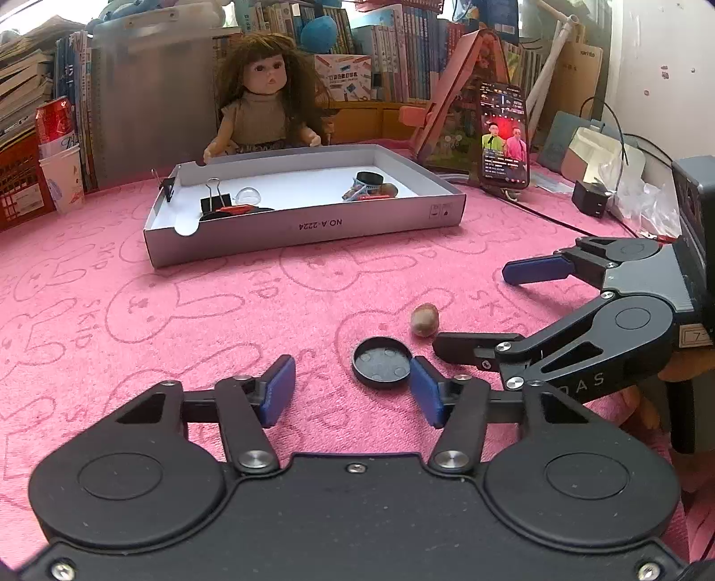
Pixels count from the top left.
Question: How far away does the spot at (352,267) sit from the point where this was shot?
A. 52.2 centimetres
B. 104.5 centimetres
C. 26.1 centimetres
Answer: C.

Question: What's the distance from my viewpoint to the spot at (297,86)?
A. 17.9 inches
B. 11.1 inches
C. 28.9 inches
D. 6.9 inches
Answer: A.

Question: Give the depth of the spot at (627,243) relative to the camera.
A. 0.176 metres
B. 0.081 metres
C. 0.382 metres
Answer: A.

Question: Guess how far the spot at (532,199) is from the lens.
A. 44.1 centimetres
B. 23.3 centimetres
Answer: A.

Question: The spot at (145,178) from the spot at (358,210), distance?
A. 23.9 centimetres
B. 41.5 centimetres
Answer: B.

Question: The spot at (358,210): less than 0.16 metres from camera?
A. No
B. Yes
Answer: A.

